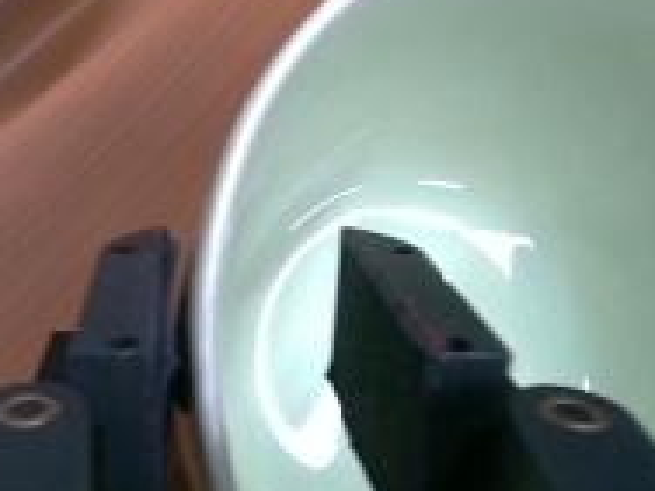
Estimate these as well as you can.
From the lens, pixel x=106, y=189 is about seven inches away.
Pixel x=444, y=113 lies at roughly seven inches from the camera.
The camera is separated from pixel x=384, y=252 by four inches.
From the camera, pixel x=47, y=19 is more distant than pixel x=395, y=430 by four inches.
The distance from the camera to pixel x=458, y=332 comes out to three inches.
The segment joining pixel x=458, y=332 and pixel x=106, y=189 has a length of five inches.
The distance from the camera to pixel x=67, y=106 is seven inches.
